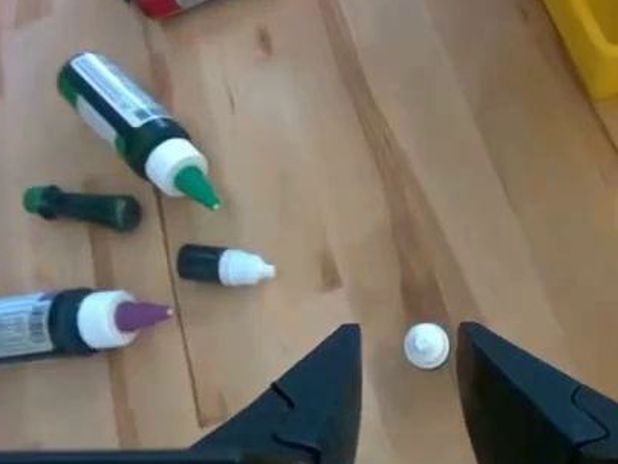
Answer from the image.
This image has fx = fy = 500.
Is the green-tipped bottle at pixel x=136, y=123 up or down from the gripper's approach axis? To aim directly at the green-tipped bottle at pixel x=136, y=123, the end effector must shift, in its own frame, up.
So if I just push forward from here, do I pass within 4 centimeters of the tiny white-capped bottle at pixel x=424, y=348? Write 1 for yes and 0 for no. 0
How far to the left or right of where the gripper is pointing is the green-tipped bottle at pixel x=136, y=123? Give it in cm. Best guess: 12.8 centimeters to the left.
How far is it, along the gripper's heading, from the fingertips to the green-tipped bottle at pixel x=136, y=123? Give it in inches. Close to 6.2 inches.
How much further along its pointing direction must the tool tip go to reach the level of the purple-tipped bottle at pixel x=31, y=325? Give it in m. 0.111 meters from the fingertips.
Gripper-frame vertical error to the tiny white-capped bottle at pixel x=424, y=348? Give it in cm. It's 5.5 centimeters down in the gripper's frame.
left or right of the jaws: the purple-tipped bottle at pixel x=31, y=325 From what I can see, left.
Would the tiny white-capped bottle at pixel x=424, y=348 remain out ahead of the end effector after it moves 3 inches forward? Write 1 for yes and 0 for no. 1
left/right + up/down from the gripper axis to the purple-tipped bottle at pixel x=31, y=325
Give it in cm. It's 17.1 centimeters to the left and 5.3 centimeters down.
